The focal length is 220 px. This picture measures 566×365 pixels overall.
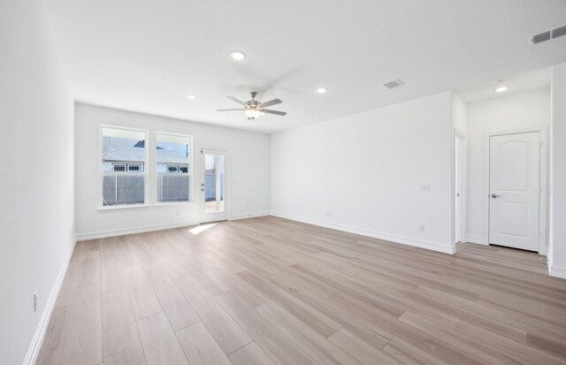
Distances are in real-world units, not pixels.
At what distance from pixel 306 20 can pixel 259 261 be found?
10.5ft

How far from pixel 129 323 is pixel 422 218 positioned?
4609 millimetres

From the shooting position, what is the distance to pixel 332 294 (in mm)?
2545

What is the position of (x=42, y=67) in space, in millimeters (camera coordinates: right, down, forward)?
(-2152, -1030, 2016)

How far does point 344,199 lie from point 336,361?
4.20m

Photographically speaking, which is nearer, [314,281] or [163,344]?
[163,344]

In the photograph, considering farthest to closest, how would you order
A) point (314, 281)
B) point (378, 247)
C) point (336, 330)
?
point (378, 247), point (314, 281), point (336, 330)

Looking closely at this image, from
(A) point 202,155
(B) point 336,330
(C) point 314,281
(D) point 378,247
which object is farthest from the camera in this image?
(A) point 202,155

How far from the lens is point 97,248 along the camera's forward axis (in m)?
4.12

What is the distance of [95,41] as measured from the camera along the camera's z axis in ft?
8.38

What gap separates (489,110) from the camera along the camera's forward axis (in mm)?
4383

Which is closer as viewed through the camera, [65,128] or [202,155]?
[65,128]

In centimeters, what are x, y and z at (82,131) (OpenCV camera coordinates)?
(-415, -106, 466)

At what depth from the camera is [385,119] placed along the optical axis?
4770 mm

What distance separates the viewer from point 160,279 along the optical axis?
290cm

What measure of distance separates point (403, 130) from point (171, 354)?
16.0 ft

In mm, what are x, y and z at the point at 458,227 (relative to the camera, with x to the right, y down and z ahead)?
(3586, 921, 4594)

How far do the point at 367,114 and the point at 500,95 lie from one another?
2282 millimetres

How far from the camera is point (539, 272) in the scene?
3133 millimetres

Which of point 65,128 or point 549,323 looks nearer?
point 549,323

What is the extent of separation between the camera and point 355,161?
17.4 ft

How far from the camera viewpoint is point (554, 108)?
9.93 feet

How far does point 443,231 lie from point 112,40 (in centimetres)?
552
